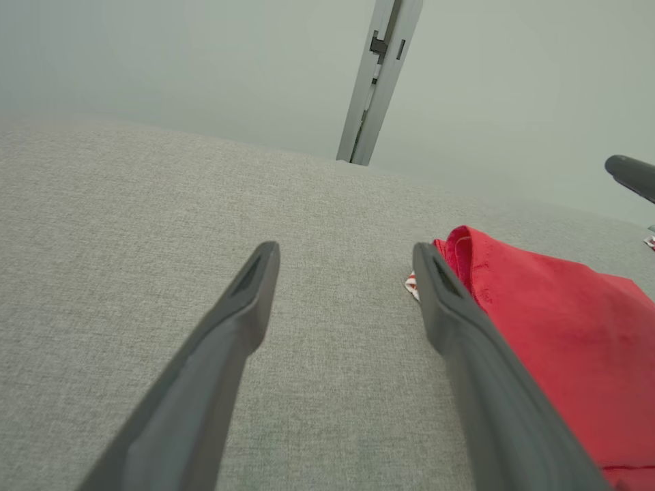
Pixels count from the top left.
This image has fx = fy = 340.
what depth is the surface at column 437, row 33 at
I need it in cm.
58.7
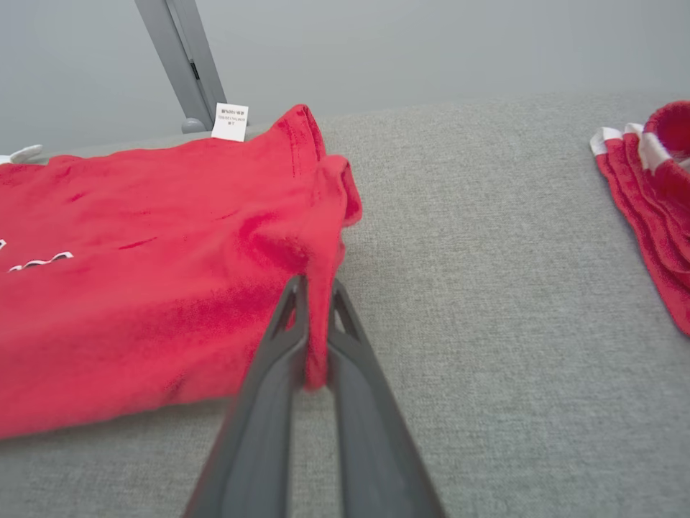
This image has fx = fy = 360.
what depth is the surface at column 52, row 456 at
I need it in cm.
13.0
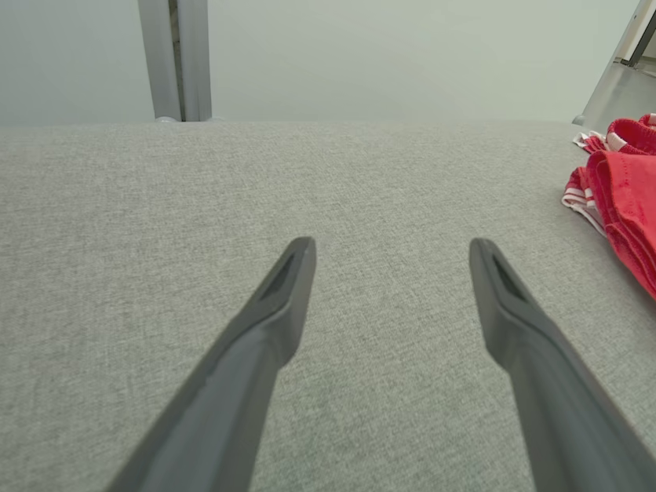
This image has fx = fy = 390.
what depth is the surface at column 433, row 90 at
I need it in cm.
71.7
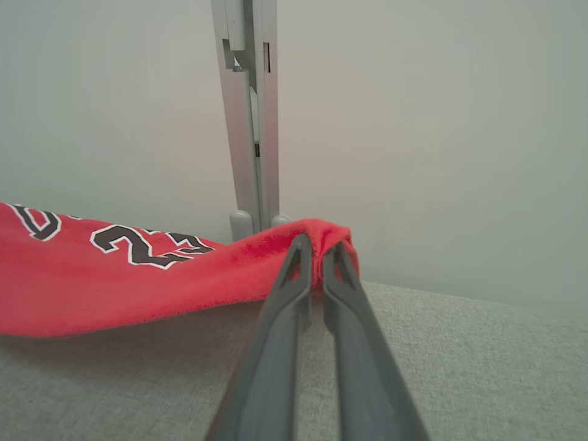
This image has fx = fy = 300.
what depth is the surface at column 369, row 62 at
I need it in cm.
37.0
